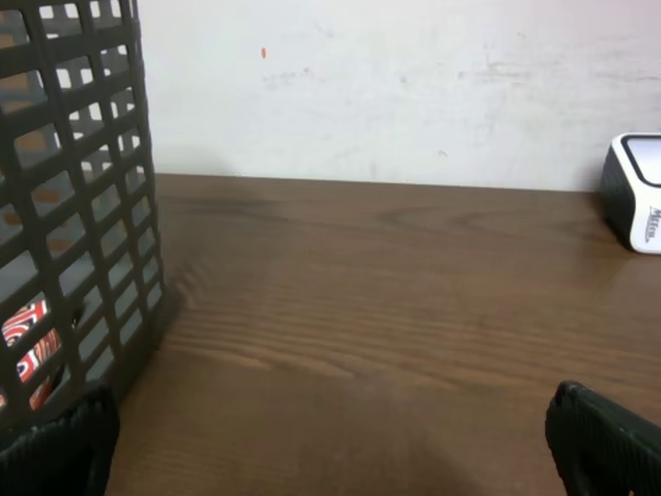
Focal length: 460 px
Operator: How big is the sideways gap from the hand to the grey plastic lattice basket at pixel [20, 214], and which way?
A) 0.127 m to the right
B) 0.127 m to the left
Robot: B)
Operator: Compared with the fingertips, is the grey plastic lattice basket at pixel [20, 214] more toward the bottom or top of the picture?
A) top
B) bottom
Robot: A)
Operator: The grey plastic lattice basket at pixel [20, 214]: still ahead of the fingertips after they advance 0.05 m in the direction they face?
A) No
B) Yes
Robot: B)
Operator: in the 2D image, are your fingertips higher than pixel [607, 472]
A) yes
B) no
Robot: A)
